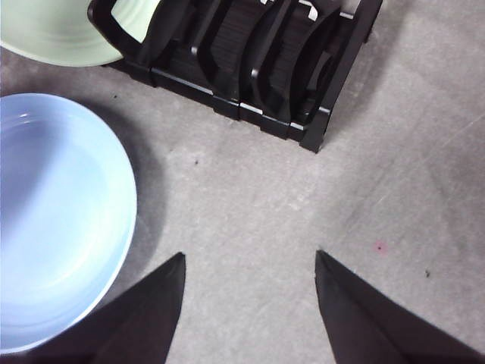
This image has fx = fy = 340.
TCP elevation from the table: 0.14m
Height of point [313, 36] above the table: 0.02m
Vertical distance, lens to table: 0.27m
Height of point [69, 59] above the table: 0.06m
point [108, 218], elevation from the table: 0.00m
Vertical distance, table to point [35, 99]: 0.03m
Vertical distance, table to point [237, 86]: 0.03m
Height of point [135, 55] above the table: 0.03m
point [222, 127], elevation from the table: 0.00m
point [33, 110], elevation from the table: 0.02m
